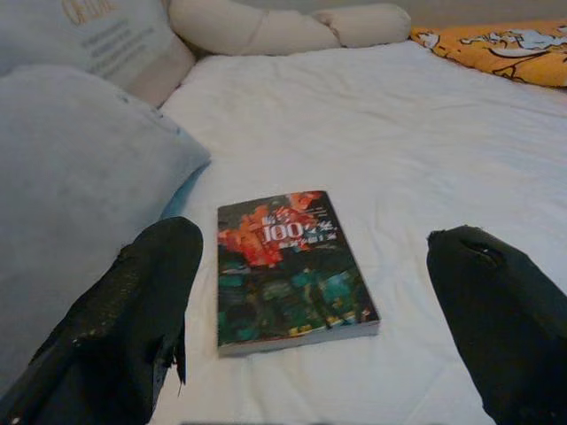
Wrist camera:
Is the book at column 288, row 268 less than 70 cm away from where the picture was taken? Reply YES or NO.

YES

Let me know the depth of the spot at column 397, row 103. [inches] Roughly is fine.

30

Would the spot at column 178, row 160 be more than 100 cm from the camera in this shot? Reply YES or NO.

NO

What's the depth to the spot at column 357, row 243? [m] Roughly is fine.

0.42

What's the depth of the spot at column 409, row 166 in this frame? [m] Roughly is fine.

0.56

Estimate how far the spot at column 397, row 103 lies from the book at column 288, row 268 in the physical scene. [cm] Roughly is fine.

54

